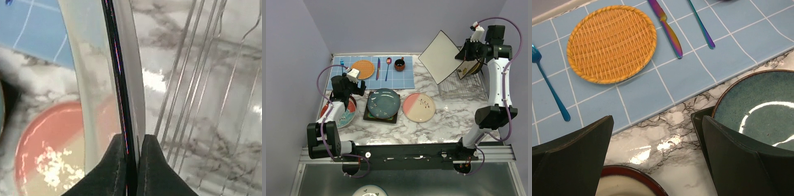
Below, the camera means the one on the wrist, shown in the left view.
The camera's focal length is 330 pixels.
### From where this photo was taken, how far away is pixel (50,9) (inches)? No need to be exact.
22in

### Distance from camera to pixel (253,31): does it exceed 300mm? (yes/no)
yes

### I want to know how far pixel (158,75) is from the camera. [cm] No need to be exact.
48cm

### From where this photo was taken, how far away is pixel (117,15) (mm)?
110mm

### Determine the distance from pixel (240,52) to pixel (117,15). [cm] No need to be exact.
37cm

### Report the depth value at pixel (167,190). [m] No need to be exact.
0.08m

